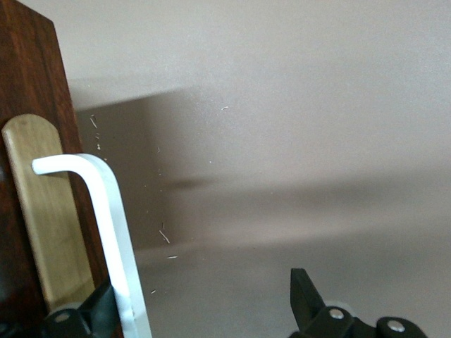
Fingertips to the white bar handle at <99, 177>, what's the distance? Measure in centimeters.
8.8 cm
